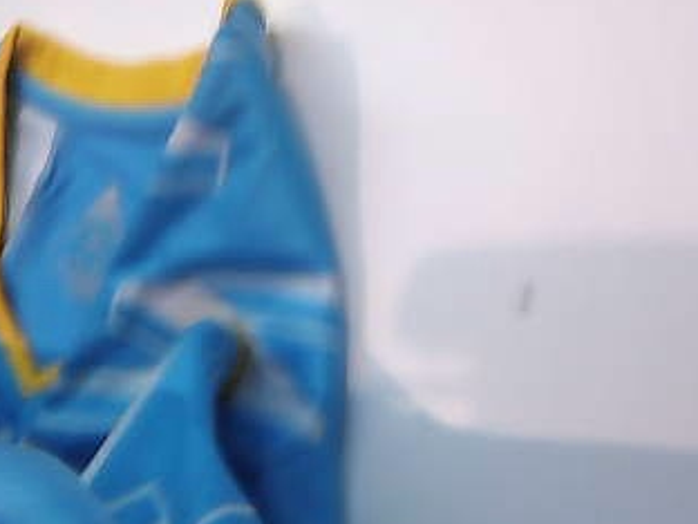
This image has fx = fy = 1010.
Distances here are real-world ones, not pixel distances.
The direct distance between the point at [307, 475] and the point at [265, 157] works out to 8.8 cm.
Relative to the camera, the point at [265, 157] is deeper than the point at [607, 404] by 5.0 cm.
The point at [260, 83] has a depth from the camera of 28.6 cm.
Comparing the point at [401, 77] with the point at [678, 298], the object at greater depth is the point at [401, 77].
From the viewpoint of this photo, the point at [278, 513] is 25.9 cm away.
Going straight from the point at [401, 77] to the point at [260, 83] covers 3.9 cm.
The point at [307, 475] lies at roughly 26.0 cm from the camera.
